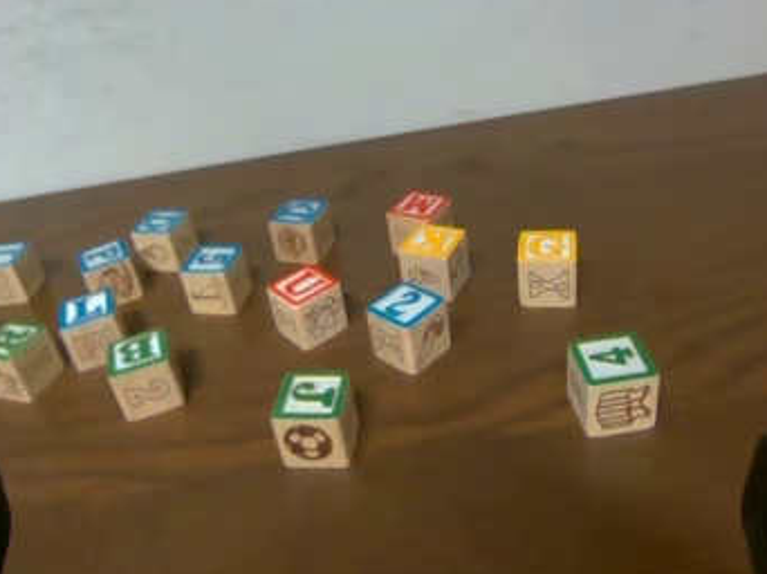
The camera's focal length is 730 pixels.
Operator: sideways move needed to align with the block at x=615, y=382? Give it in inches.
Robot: Roughly 4.1 in right.
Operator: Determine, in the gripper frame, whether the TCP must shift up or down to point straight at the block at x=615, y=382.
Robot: It's down in the gripper's frame.
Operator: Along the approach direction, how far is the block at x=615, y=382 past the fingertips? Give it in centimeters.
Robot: 17.7 cm.
